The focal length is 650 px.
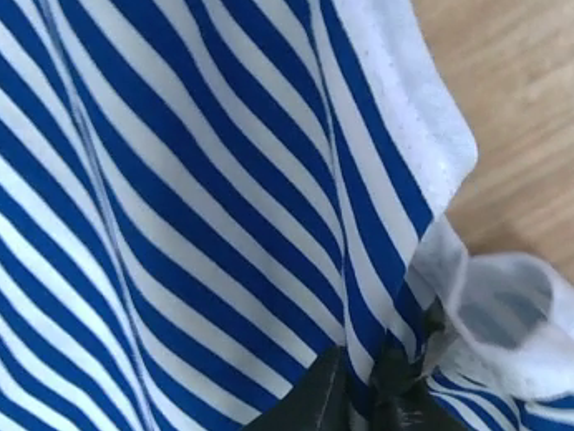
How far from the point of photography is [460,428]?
0.091m

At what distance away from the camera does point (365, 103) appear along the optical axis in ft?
0.407

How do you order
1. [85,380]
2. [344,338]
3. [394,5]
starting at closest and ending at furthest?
[394,5] < [344,338] < [85,380]

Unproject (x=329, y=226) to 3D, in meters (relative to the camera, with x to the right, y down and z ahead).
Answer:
(0.009, 0.002, 0.137)

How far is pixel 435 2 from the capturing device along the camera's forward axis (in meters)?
0.120

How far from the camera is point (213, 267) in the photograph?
0.478 ft

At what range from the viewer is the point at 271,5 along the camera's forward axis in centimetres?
12.3

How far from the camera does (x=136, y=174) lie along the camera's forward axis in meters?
0.140

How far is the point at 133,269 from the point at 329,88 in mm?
60

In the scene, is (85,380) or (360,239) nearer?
(360,239)

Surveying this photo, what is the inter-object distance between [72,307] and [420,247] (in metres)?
0.084

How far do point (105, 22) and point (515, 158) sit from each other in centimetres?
8.2

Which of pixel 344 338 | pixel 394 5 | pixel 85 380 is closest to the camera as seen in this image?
pixel 394 5

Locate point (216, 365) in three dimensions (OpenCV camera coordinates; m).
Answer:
(-0.017, 0.036, 0.155)

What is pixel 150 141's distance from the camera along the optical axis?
0.137 m

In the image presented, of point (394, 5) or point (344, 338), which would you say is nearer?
point (394, 5)

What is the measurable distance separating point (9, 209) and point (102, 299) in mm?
28

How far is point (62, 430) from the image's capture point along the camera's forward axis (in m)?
0.174

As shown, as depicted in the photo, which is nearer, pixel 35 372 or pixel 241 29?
pixel 241 29

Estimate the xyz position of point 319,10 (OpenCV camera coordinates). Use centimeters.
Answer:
(0.6, -3.7, 12.1)

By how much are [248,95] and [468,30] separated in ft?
0.142

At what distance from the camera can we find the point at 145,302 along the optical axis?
151 mm

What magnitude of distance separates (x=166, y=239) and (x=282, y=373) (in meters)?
0.041
